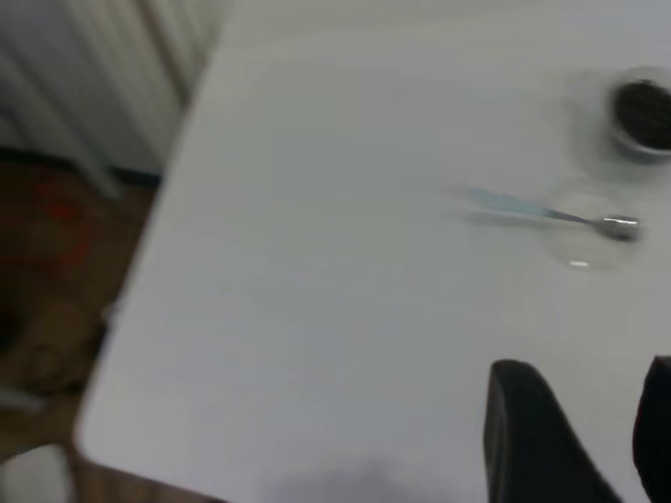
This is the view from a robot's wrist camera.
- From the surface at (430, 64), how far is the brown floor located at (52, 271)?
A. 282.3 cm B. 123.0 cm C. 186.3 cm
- B
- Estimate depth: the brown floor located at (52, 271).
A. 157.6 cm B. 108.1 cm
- A
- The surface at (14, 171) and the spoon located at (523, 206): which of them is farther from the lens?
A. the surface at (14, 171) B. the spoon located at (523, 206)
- A
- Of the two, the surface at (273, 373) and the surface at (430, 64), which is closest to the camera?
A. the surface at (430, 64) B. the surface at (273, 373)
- B
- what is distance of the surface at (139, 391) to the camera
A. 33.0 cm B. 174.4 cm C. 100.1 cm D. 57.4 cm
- D
